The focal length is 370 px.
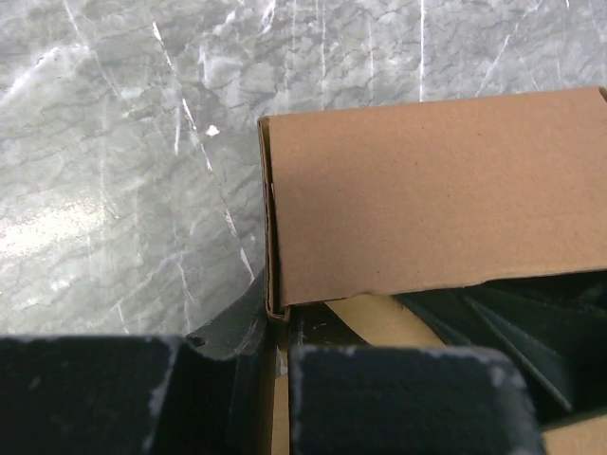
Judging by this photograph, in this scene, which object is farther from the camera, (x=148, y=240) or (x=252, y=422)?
(x=148, y=240)

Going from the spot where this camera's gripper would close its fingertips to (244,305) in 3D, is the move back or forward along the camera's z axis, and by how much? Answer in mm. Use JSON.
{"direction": "back", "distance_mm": 50}

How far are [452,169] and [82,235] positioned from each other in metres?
0.16

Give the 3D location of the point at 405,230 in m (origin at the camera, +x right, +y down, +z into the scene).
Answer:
(0.026, 0.000, 0.093)

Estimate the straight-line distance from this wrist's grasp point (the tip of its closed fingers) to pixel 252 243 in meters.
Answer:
0.06

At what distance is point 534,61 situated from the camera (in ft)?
0.97

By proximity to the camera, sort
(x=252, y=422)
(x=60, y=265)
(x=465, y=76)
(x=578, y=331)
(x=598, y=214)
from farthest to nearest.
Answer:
(x=465, y=76) > (x=60, y=265) > (x=578, y=331) > (x=598, y=214) > (x=252, y=422)

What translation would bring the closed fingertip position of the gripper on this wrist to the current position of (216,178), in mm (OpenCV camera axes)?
(-40, -45, 49)

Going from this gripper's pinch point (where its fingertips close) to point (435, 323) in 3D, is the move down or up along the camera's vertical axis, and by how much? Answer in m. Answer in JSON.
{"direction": "down", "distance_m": 0.019}

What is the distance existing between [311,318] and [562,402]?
3.58 inches

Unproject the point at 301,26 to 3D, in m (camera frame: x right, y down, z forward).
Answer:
(-0.001, -0.121, 0.219)

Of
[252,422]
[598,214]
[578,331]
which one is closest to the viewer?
[252,422]

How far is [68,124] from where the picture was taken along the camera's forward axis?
0.568 feet

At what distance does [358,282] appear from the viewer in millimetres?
87

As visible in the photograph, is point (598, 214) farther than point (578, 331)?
No

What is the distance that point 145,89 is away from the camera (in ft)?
0.61

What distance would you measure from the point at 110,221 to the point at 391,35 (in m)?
0.21

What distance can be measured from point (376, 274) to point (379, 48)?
20.2 centimetres

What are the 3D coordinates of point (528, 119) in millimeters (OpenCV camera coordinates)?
(69, -33, 112)

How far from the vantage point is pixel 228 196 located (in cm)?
20.0

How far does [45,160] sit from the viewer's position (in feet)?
0.56

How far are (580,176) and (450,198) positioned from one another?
0.04 meters

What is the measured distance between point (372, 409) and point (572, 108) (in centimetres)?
12.5

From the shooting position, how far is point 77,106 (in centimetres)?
17.5

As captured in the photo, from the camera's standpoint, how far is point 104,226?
0.18 metres

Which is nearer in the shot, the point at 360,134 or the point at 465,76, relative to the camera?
the point at 360,134

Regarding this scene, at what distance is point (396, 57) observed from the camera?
0.802 ft
